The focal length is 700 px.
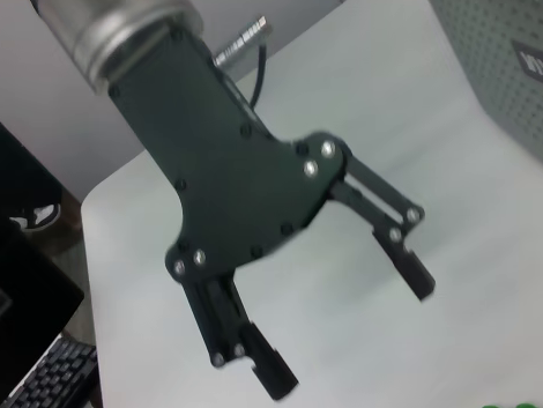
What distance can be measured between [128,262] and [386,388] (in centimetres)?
30.0

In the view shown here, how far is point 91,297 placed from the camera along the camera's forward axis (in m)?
0.595

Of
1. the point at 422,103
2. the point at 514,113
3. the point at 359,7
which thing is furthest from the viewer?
the point at 359,7

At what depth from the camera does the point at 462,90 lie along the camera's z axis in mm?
508

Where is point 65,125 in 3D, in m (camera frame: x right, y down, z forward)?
(-0.231, -0.088, 0.794)

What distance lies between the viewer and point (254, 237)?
0.893 feet

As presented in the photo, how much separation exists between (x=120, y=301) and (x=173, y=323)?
0.077 meters

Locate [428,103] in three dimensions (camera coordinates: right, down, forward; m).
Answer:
(0.116, -0.075, 0.520)

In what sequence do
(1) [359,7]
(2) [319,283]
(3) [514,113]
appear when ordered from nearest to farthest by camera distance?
(3) [514,113] < (2) [319,283] < (1) [359,7]

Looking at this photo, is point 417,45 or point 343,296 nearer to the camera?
point 343,296

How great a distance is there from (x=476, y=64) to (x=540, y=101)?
65 mm

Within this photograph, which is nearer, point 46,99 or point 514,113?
point 514,113

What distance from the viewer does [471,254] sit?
1.298 ft

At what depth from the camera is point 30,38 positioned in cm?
73.3

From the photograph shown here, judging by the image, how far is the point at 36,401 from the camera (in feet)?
2.826

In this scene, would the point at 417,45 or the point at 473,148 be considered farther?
the point at 417,45

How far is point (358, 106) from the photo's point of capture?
570 mm

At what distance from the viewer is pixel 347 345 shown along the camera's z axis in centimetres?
40.0

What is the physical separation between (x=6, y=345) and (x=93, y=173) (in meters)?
0.214

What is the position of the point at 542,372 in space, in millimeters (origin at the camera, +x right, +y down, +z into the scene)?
(125, 78, 323)

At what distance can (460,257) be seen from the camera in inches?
15.69

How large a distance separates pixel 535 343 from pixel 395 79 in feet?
0.947

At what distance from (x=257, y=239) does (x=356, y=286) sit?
0.563ft
